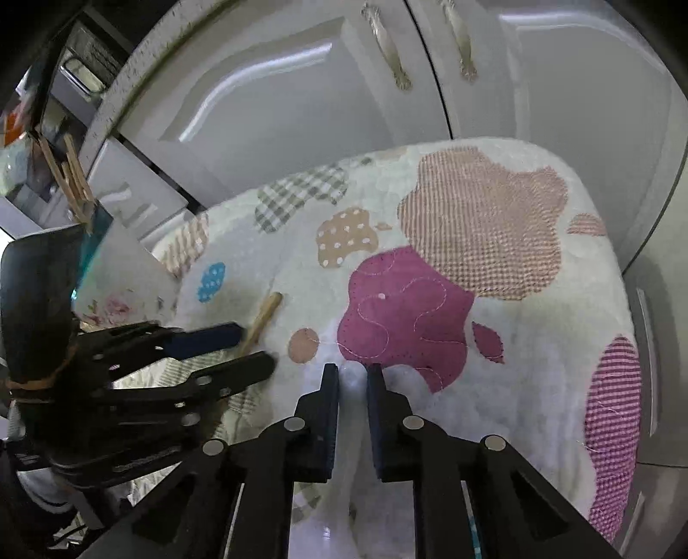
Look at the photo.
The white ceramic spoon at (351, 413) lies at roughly 13 cm from the camera.
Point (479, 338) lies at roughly 11 cm from the camera.
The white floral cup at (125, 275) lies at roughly 19 cm from the camera.
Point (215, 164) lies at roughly 33 cm from the camera.
